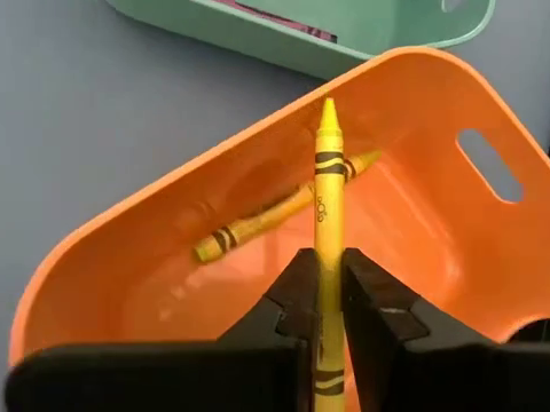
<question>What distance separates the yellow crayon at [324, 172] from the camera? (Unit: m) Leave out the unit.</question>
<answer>0.103</answer>
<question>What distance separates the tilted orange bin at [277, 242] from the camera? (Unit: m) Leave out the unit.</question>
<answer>0.155</answer>
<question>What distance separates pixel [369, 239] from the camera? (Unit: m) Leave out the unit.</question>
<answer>0.166</answer>
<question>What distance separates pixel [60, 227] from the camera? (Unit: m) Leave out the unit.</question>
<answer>0.138</answer>
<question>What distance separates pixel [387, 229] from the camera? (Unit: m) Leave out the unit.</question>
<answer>0.169</answer>
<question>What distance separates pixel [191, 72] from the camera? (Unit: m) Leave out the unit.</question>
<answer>0.159</answer>
